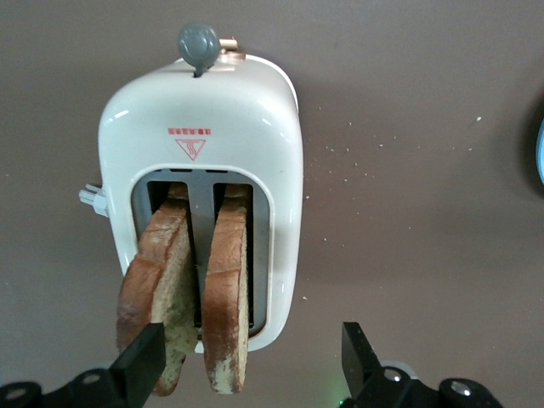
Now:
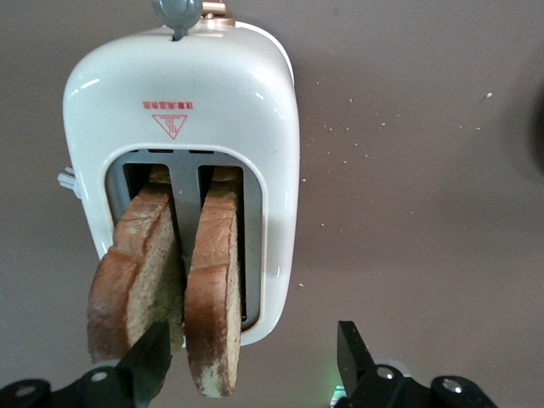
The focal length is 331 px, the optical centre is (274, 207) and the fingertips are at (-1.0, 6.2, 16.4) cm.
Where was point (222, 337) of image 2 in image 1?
[234, 333]
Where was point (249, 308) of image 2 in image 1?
[256, 315]
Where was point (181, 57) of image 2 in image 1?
[201, 91]
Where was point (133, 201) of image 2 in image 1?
[154, 215]
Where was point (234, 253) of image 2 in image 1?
[244, 262]
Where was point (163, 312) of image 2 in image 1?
[179, 315]
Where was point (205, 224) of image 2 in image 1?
[219, 235]
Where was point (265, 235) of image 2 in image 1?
[272, 246]
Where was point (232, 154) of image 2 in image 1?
[243, 173]
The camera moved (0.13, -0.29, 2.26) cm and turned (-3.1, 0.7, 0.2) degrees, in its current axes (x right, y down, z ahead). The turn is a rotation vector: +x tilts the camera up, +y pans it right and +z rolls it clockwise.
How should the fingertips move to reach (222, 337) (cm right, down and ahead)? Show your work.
In image 1: (234, 333)
Lens distortion: small
With the camera's turn undone = (234, 333) rotated by (3.1, -0.7, -0.2) degrees = (231, 313)
Disparity in y = 313 - 337 = -24 px
Pixels from centre = 313 - 207 = 106 px
Depth = (focal length * move down - pixels from centre * move ahead) / disparity = (331 * (-0.29) - 106 * 2.26) / (-24) = (-95.99 - 239.56) / (-24) = -335.55 / (-24) = 14.0 cm
Right of the camera = (x - centre x) * depth / focal length = (222 - 274) * 14.0 / 331 = -2.2 cm
Down from the camera = (y - centre y) * depth / focal length = (337 - 207) * 14.0 / 331 = 5.5 cm
From the fingertips = (right, down, depth) - fingertips = (-2.2, 5.5, 14.0) - (-1.0, 6.2, 16.4) = (-1.2, -0.7, -2.4) cm
Between the fingers? yes
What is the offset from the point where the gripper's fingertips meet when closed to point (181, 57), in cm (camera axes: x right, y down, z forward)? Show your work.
In image 1: (201, 91)
Lens distortion: small
With the camera's turn undone = (201, 91) rotated by (3.1, -0.7, -0.2) degrees = (195, 70)
Disparity in x = 195 - 181 = 14 px
Pixels from centre = 195 - 274 = -79 px
Depth = (focal length * move right - pixels from centre * move ahead) / disparity = (331 * 0.13 - (-79) * 2.26) / 14 = (43.03 - (-178.54)) / 14 = 221.57 / 14 = 15.8 cm
Right of the camera = (x - centre x) * depth / focal length = (181 - 274) * 15.8 / 331 = -4.4 cm
Down from the camera = (y - centre y) * depth / focal length = (57 - 207) * 15.8 / 331 = -7.2 cm
From the fingertips = (right, down, depth) - fingertips = (-4.4, -7.2, 15.8) - (-1.0, 6.2, 16.4) = (-3.4, -13.4, -0.6) cm
Between the fingers? no
